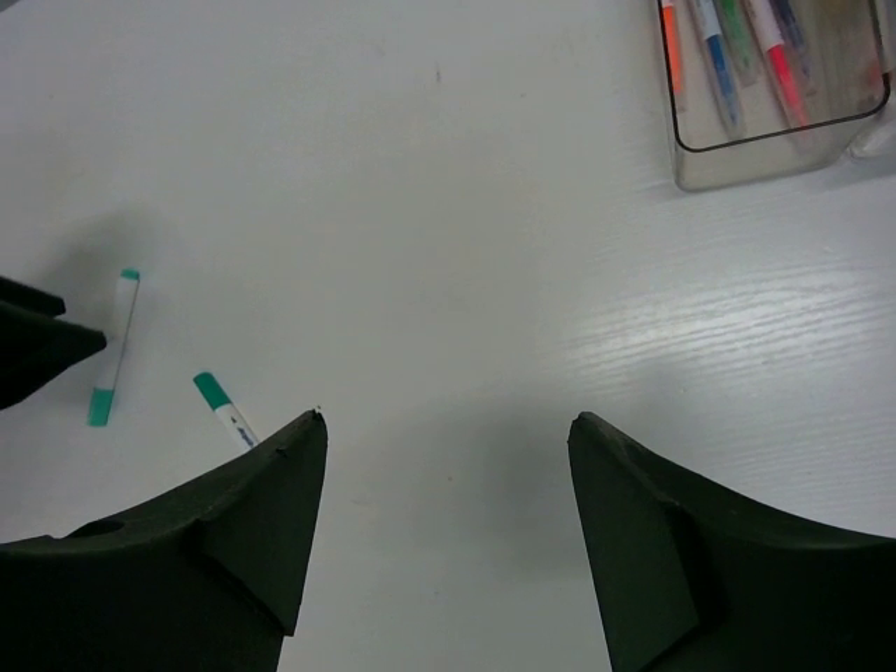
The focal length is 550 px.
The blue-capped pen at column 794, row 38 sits 27 cm from the gripper's fingertips.
